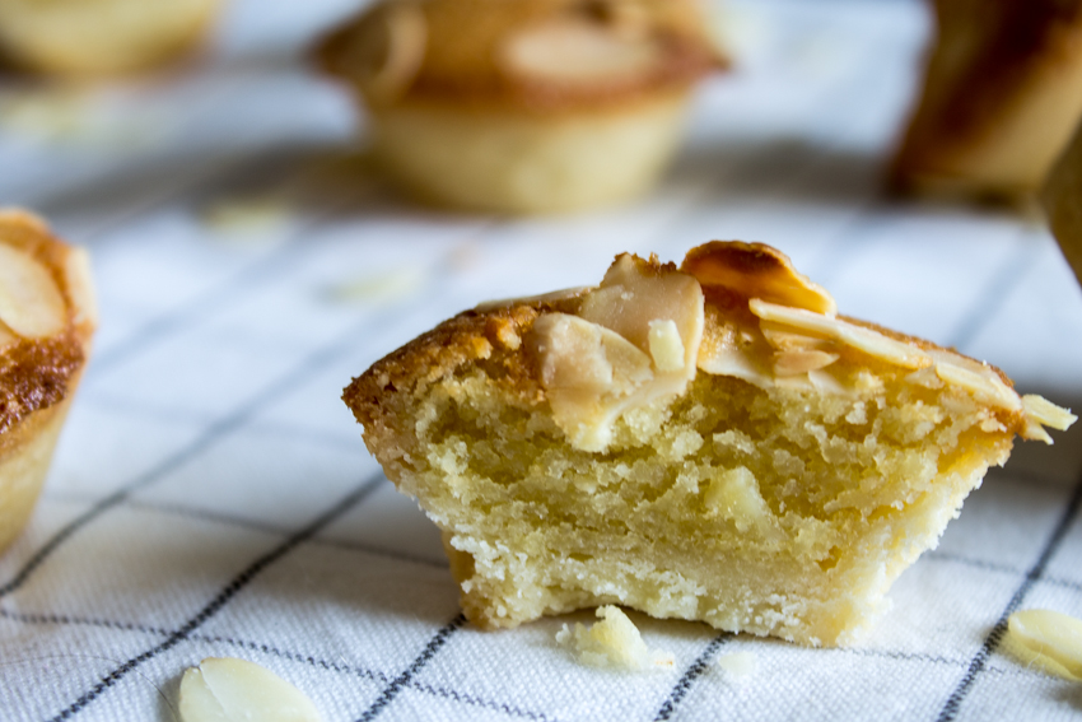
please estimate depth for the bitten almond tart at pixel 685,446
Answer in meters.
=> 0.165
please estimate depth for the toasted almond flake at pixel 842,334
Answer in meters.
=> 0.162
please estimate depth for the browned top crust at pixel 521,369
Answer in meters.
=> 0.163
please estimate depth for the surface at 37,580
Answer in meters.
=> 0.186
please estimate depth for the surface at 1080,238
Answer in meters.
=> 0.196
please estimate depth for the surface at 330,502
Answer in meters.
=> 0.200
